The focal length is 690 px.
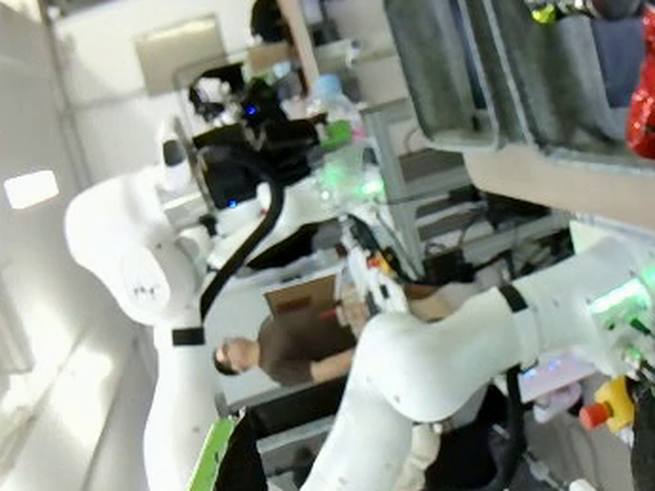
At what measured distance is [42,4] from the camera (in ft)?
17.805

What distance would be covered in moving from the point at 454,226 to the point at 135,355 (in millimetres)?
3465

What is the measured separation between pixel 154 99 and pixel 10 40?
167.1 centimetres

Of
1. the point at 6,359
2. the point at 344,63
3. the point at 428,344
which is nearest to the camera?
the point at 428,344

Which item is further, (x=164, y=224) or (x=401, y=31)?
(x=401, y=31)

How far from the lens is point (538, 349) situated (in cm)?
89.6

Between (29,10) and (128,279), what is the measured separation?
211.62 inches

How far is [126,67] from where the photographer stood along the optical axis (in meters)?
5.842

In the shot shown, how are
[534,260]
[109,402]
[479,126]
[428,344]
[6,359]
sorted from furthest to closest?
[109,402], [6,359], [534,260], [479,126], [428,344]

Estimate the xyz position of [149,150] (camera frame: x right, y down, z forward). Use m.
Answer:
(-1.591, -0.827, 5.987)

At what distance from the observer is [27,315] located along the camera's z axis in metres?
3.546

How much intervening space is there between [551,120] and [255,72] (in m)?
2.092

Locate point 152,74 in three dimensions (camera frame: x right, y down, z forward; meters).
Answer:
(-1.566, -1.487, 5.893)

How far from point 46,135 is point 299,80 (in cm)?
308.0

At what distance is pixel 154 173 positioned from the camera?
2.552ft

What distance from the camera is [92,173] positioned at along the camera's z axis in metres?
5.916

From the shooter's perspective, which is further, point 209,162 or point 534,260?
point 534,260

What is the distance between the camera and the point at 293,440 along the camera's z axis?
219.09 inches

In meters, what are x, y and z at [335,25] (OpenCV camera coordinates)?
(0.034, -1.859, 5.691)

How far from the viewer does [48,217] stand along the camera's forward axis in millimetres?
4379

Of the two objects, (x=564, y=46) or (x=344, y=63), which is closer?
(x=564, y=46)

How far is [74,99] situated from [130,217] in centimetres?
554.2

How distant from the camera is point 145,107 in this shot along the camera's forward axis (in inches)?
233.08
